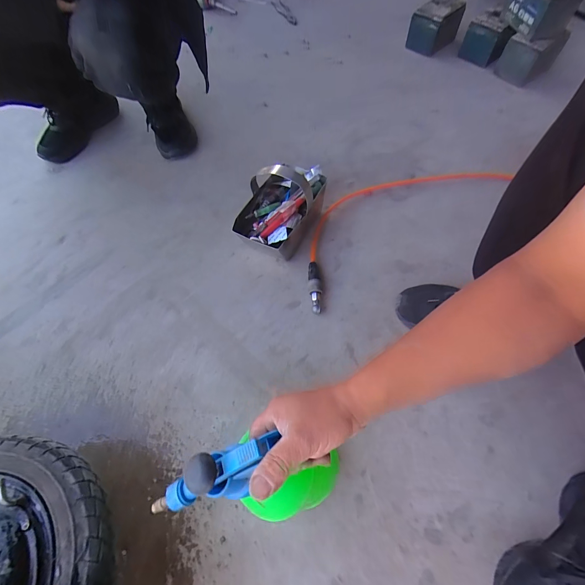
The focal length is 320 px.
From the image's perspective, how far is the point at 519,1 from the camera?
3.032 feet

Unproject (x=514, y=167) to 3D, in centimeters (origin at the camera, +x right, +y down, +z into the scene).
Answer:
(59.0, -33.4, 84.0)

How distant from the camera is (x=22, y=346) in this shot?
24.40 inches

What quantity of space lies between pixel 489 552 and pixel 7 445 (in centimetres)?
68.3

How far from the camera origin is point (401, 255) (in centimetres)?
69.4

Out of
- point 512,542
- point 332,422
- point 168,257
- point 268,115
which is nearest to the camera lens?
point 332,422

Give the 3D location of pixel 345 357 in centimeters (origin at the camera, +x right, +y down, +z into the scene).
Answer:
(10.0, 12.2, 59.2)

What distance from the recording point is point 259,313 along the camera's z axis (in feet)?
2.100

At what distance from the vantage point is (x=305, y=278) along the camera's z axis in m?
0.658

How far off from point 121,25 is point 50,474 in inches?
24.82

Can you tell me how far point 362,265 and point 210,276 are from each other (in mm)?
326

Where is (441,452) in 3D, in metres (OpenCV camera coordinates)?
(0.248, 0.265, 0.524)

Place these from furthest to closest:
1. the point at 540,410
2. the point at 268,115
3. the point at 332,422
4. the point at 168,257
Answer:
the point at 268,115 > the point at 168,257 > the point at 540,410 > the point at 332,422

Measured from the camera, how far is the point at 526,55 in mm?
908

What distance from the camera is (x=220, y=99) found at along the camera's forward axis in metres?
0.892

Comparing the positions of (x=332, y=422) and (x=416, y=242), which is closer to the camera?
(x=332, y=422)

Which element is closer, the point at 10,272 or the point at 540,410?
the point at 540,410

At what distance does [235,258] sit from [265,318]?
0.155m

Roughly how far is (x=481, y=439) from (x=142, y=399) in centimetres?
58.9

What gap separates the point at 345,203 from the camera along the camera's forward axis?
759 millimetres

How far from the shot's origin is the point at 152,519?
49.3 cm

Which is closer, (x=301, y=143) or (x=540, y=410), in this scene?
(x=540, y=410)

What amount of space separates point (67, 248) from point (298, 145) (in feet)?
2.253
